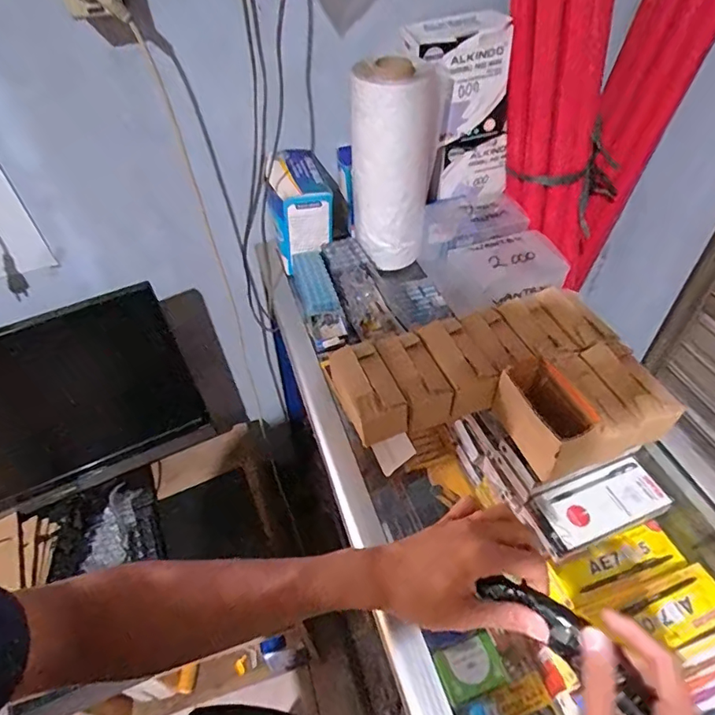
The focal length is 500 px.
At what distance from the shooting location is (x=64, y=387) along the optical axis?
746 mm

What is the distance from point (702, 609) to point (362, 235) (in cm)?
59.0

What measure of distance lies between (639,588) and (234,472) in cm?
69.1

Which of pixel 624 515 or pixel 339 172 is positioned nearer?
pixel 624 515

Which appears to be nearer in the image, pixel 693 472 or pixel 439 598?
pixel 439 598

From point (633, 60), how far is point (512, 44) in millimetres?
238

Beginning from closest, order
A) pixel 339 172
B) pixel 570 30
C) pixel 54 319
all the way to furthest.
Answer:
pixel 570 30
pixel 54 319
pixel 339 172

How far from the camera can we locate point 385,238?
2.312 ft

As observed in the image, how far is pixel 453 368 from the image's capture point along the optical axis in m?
0.541

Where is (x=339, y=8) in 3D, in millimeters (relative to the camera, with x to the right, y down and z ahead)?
(-23, -447, 642)

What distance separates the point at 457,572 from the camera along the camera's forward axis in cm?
37.0

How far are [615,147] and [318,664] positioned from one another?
1259 mm

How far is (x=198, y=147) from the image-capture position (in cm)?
70.6

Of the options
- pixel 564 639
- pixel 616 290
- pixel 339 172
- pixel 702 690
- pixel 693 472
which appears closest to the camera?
pixel 564 639

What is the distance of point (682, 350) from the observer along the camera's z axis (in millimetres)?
930

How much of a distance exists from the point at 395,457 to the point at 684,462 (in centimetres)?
59.1

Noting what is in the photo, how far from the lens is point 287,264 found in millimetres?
749

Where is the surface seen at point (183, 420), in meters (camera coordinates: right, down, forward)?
(-0.310, 0.112, 0.896)

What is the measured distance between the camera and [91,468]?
858 mm

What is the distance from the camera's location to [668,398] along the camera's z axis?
52.0cm

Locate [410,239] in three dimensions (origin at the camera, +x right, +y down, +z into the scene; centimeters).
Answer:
(7.6, -16.7, 71.3)

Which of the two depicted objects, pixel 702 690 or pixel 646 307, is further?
pixel 646 307

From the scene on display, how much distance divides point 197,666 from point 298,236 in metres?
1.053
